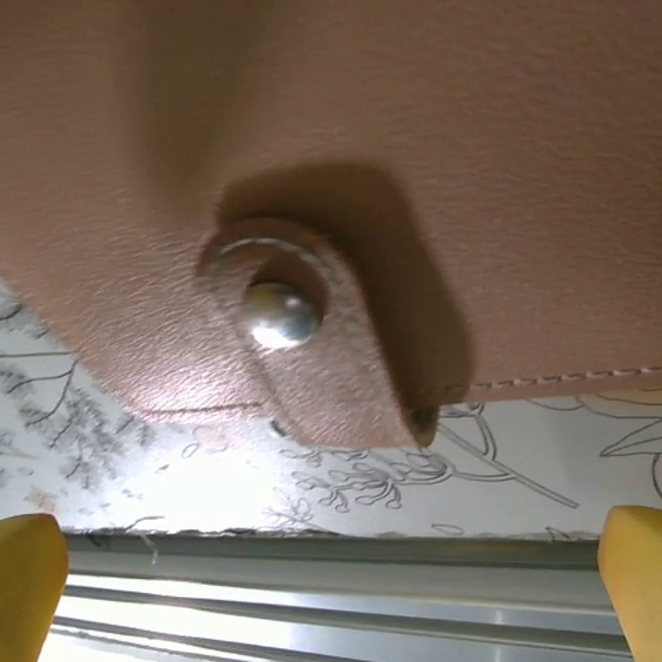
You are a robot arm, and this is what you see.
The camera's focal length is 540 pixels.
Input: After a 80 mm push forward along its pointing axis, is the end effector still shy of the metal rail? Answer in JSON.
Output: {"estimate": false}
Input: In order to align with the card holder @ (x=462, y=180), should the arm translate left or right? Answer in JSON.
Output: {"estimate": "right"}
Input: sideways move needed to align with the metal snap? (Unit: millimeters) Answer in JSON. Positive means right.
Output: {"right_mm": -7}
Input: How far apart sideways are the gripper tips and the metal rail, and in what direction? (Unit: millimeters) Answer in JSON. Positive means right.
Output: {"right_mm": 2}
